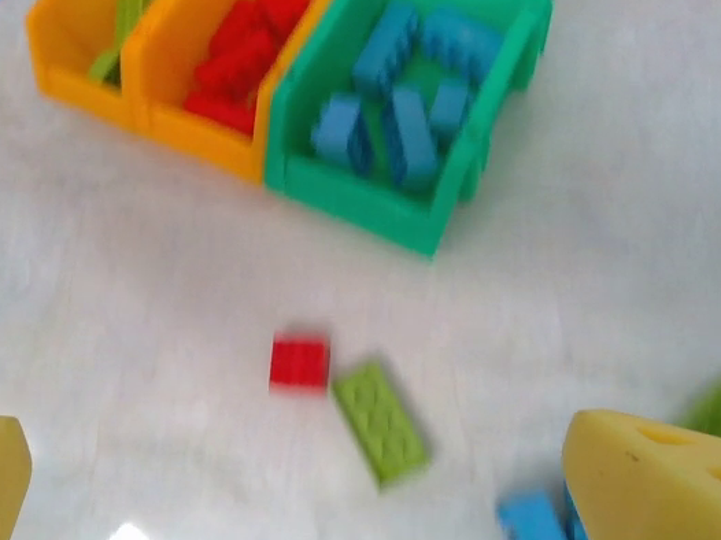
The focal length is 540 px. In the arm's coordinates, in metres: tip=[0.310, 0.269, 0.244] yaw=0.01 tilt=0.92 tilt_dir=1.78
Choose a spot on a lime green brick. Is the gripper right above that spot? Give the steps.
Lime green brick: at (394, 448)
Where the gripper would land: (400, 472)
Offset right in the image ≈ -0.003 m
Offset up in the image ≈ 0.012 m
Image right, in the arm's axes = (cos(yaw), sin(yaw)) = (cos(0.01), sin(0.01)) = (1.000, 0.010)
Image up, in the arm's axes = (-sin(yaw), cos(yaw)) = (-0.010, 1.000)
Move = offset right * image right + offset up * image up = -0.003 * (1.000, 0.010) + 0.012 * (-0.010, 1.000) = (-0.003, 0.012) m
Goal = tip + move = (0.310, 0.269) + (-0.003, 0.012) = (0.307, 0.281) m
Length of the move = sqrt((-0.003)^2 + 0.012^2) = 0.012 m
Lined up (within 0.02 m)? 0.012 < 0.02, so yes
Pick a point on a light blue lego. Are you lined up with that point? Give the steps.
Light blue lego: at (384, 55)
Where the gripper would land: (400, 472)
Offset right in the image ≈ 0.017 m (measured in the arm's xy plane; from this camera angle, the point appears left of the landing spot)
Offset up in the image ≈ 0.257 m
Image right, in the arm's axes = (cos(yaw), sin(yaw)) = (cos(0.01), sin(0.01)) = (1.000, 0.010)
Image up, in the arm's axes = (-sin(yaw), cos(yaw)) = (-0.010, 1.000)
Move = offset right * image right + offset up * image up = 0.017 * (1.000, 0.010) + 0.257 * (-0.010, 1.000) = (0.014, 0.257) m
Goal = tip + move = (0.310, 0.269) + (0.014, 0.257) = (0.324, 0.526) m
Length of the move = sqrt(0.014^2 + 0.257^2) = 0.257 m
Lined up (within 0.02 m)? 0.257 >= 0.02, so no
